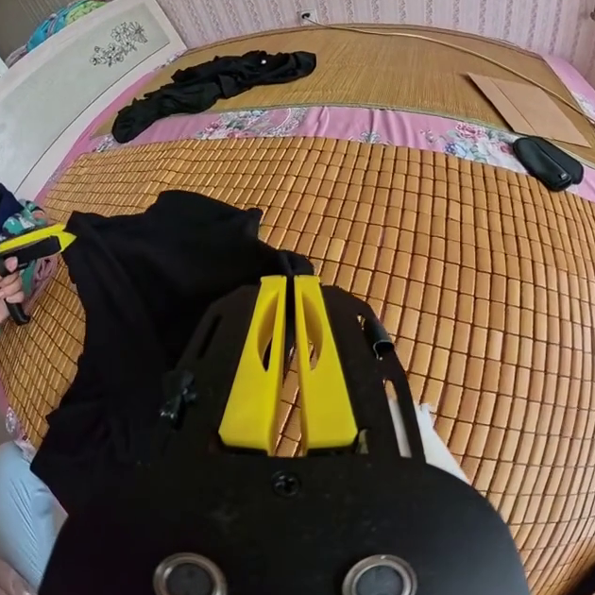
**Question:** How far away does the point at (288, 230) sit from the point where this was shot?
**Answer:** approx. 367 mm

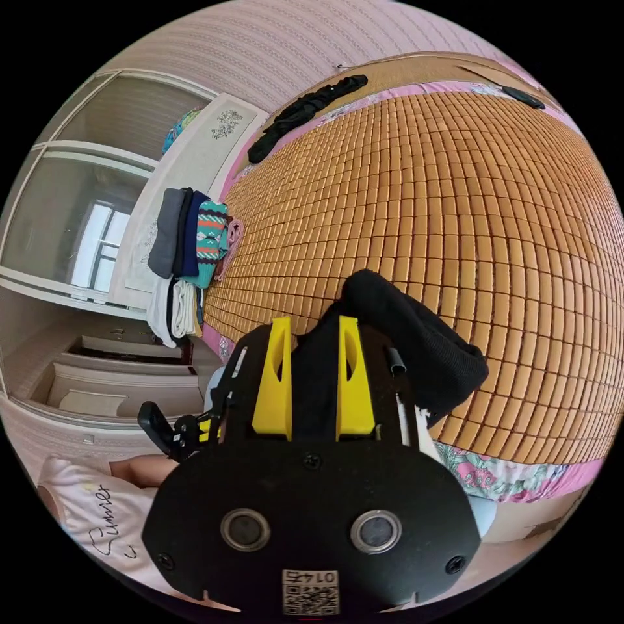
**Question:** How far away does the point at (266, 377) sit from the point where this was shot?
**Answer:** approx. 76 mm

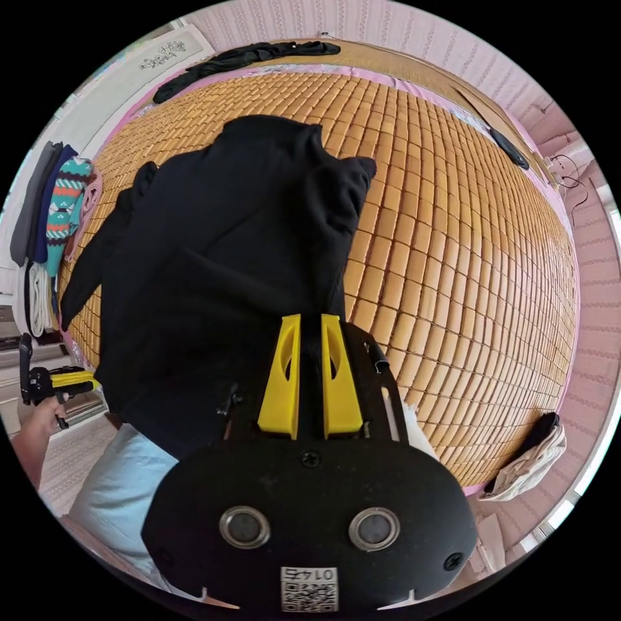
**Question:** How far away does the point at (320, 444) sit from the point where this was shot?
**Answer:** approx. 47 mm

